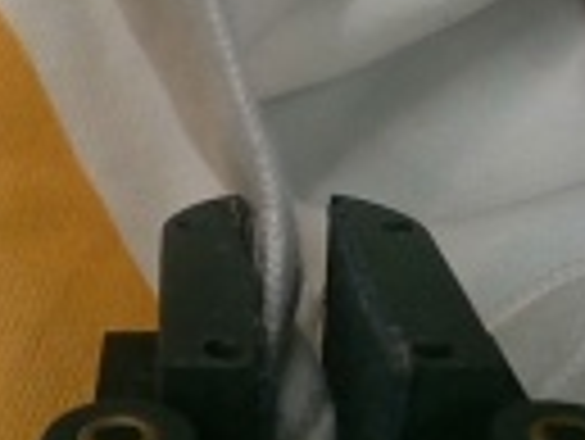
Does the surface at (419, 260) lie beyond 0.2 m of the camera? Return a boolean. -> false
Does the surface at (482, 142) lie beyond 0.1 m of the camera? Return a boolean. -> true
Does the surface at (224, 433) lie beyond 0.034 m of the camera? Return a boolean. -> true
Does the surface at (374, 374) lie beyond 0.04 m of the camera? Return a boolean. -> true
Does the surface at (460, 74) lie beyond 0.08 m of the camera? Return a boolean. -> true
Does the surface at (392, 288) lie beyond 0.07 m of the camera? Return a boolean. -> true
